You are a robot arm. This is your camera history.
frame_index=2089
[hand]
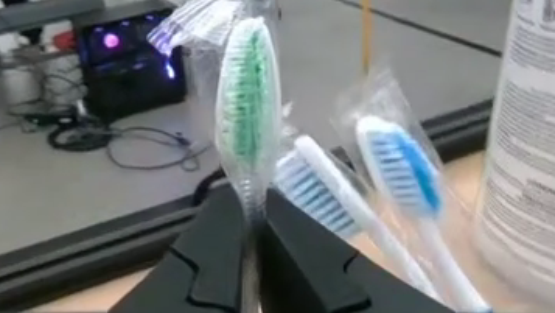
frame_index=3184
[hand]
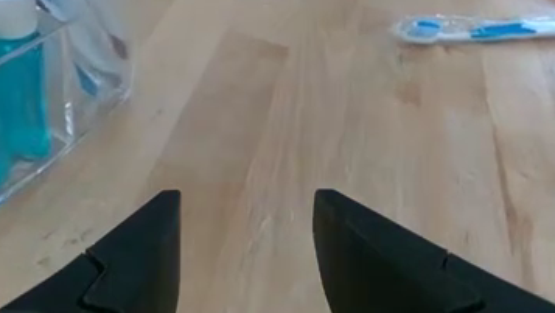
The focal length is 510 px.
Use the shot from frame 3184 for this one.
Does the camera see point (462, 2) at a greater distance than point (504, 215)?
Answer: Yes
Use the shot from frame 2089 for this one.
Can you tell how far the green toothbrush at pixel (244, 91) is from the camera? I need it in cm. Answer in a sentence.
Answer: From the look of it, the green toothbrush at pixel (244, 91) is 9.9 cm from the camera.
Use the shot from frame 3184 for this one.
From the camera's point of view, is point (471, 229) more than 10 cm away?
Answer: Yes
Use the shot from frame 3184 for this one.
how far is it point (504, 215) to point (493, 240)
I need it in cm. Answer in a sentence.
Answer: A straight line from point (504, 215) to point (493, 240) would be 2.1 cm long.
